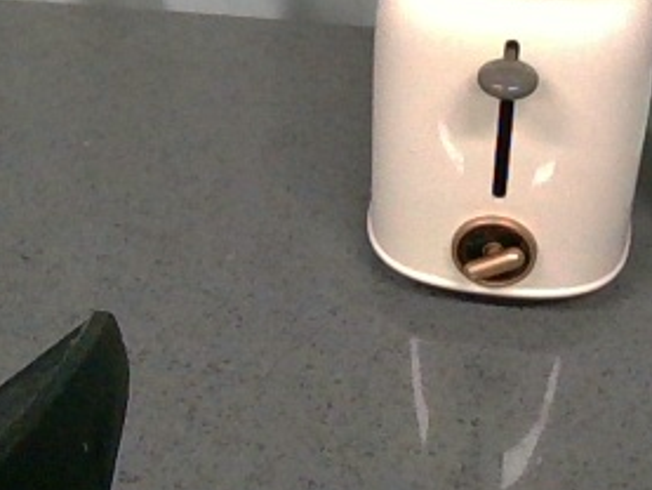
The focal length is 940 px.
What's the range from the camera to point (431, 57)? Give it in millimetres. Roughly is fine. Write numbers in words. three hundred eighty-one millimetres
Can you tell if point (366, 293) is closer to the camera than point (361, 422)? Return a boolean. false
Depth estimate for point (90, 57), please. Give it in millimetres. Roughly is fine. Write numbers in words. seven hundred nine millimetres
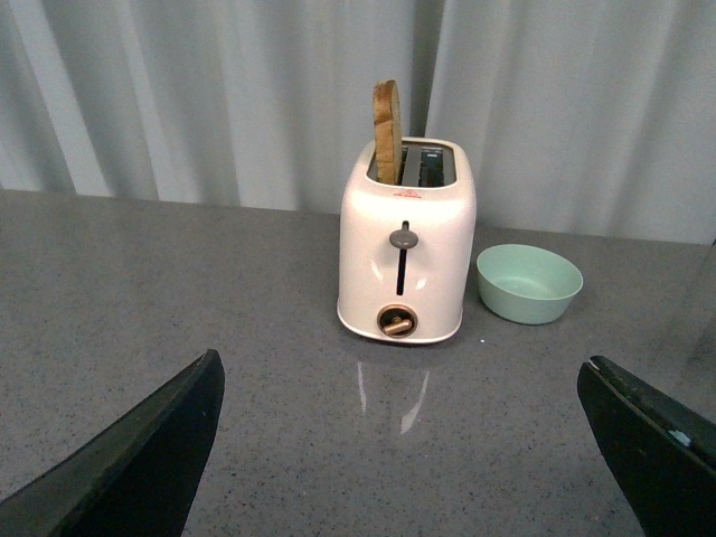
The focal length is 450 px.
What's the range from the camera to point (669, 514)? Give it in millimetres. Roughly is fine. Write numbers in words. seventy-six millimetres
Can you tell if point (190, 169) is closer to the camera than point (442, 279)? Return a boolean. false
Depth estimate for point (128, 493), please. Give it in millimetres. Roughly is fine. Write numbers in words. sixty-six millimetres
